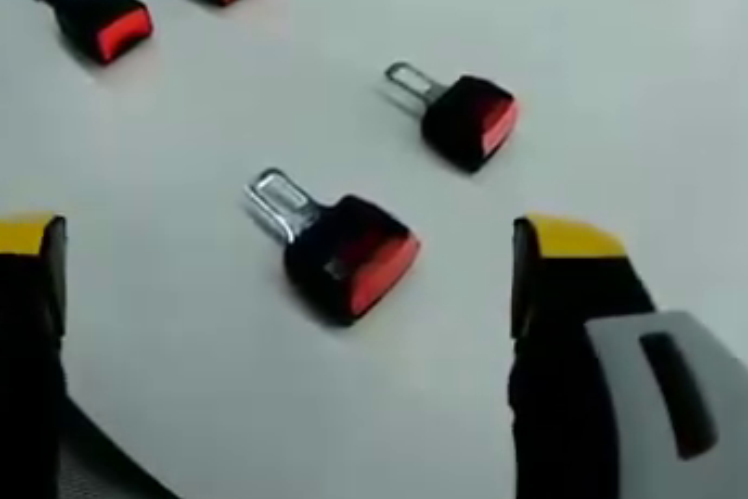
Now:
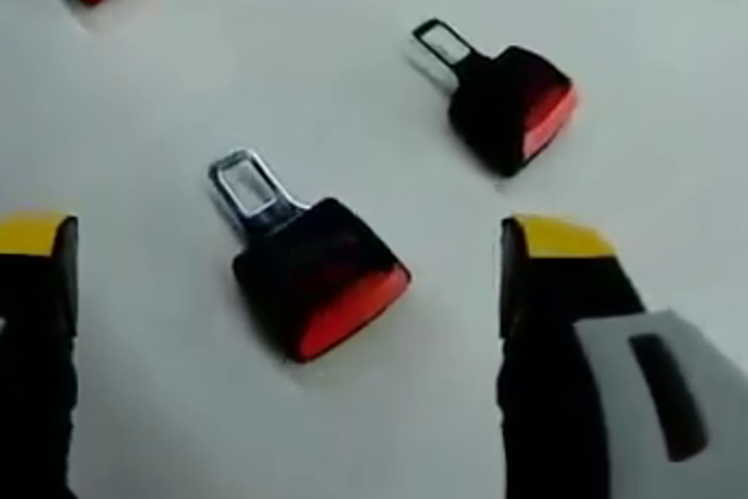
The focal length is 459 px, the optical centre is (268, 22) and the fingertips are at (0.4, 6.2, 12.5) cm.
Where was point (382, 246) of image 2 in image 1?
[396, 220]
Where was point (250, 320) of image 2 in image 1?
[297, 295]
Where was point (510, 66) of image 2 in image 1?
[464, 90]
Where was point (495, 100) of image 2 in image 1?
[456, 115]
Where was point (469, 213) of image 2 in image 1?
[448, 200]
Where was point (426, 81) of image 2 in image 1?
[398, 109]
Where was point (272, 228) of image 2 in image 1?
[307, 223]
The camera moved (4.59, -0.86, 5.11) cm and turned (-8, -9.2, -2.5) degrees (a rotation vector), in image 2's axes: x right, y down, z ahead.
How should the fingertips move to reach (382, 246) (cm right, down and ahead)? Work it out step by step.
In image 1: (396, 220)
Lens distortion: large, but it mostly cancels out here
Corrected for the turn = (396, 220) rotated by (8, 9.2, 2.5) degrees = (463, 164)
Parallax in y = 164 - 246 = -82 px
Pixels from centre = 164 - 22 = 142 px
Depth = (focal length * move down - pixels from centre * move ahead) / parallax = (459 * (-0.86) - 142 * 5.11) / (-82) = (-394.74 - 725.62) / (-82) = -1120.36 / (-82) = 13.7 cm
Right of the camera ~ 3.8 cm
Down from the camera ~ 7.5 cm
Offset = (right, down, depth) - fingertips = (3.8, 7.5, 13.7) - (0.4, 6.2, 12.5) = (3.4, 1.3, 1.2) cm
Between the fingers? maybe
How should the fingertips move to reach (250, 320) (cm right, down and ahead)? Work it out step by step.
In image 1: (297, 295)
Lens distortion: large, but it mostly cancels out here
Corrected for the turn = (297, 295) rotated by (8, 9.2, 2.5) degrees = (358, 221)
Parallax in x = 358 - 250 = 108 px
Pixels from centre = 358 - 268 = 90 px
Depth = (focal length * move right - pixels from centre * move ahead) / parallax = (459 * 4.59 - 90 * 5.11) / 108 = (2106.81 - 459.9) / 108 = 1646.91 / 108 = 15.2 cm
Right of the camera ~ -0.7 cm
Down from the camera ~ 11.6 cm
Offset = (right, down, depth) - fingertips = (-0.7, 11.6, 15.2) - (0.4, 6.2, 12.5) = (-1.1, 5.4, 2.7) cm
Between the fingers? no
